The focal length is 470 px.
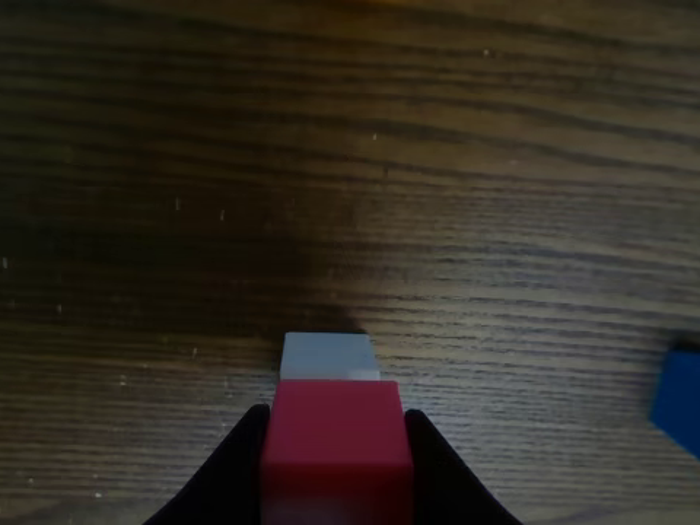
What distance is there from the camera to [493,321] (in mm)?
151

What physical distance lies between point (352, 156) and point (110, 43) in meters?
0.073

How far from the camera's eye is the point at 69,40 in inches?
4.89

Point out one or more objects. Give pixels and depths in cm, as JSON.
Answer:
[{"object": "white cube", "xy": [328, 355], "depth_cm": 13.0}, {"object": "red cube", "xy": [334, 436], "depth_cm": 8.4}]

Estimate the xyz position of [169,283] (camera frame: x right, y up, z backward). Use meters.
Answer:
(-0.054, -0.006, -0.140)

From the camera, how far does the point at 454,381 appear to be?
0.154m

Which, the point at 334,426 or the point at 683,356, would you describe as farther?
the point at 683,356

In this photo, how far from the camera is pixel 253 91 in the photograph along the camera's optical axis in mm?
131

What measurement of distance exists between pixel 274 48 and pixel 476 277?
0.089 m

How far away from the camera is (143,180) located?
5.24 inches

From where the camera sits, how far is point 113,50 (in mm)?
126

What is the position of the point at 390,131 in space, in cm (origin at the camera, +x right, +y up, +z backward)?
(1.1, 3.7, -13.6)

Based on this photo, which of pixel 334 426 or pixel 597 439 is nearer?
pixel 334 426

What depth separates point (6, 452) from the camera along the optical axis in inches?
5.75

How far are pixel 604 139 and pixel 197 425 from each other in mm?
153

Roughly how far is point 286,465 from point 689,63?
0.507 ft

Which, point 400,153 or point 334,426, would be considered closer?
point 334,426

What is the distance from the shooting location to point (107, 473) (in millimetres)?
150
